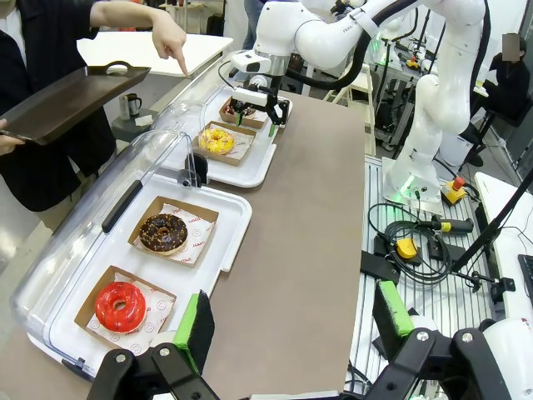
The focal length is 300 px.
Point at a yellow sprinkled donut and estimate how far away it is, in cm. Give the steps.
Pixel: (215, 141)
Edge pixels: (199, 141), (233, 141)
Size in the image = 233 - 199 = 34 px
Real size ~ 8.9 cm
Distance = focal length * real size / size in the image = 300 * 8.9 / 34 = 78.5 cm
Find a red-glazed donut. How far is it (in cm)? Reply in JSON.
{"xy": [121, 303], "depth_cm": 44.8}
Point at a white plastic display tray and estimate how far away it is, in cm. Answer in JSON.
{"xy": [112, 249], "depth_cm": 53.9}
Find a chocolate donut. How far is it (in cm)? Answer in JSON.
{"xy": [163, 232], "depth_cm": 55.6}
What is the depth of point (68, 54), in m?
0.581
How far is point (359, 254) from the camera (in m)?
0.614
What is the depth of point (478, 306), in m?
0.707
